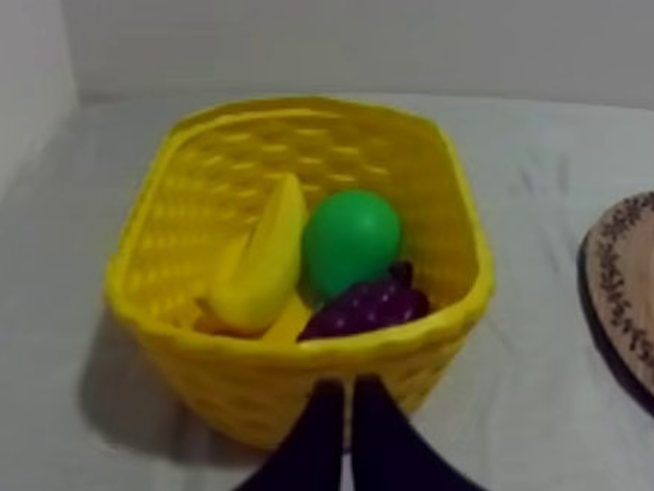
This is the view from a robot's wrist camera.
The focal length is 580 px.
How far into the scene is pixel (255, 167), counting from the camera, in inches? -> 16.9
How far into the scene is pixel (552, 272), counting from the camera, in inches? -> 17.1
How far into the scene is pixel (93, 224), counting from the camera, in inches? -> 19.7
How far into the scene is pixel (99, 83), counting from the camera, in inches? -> 27.9
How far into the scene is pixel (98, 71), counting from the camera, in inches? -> 27.5
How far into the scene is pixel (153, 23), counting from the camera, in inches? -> 26.1
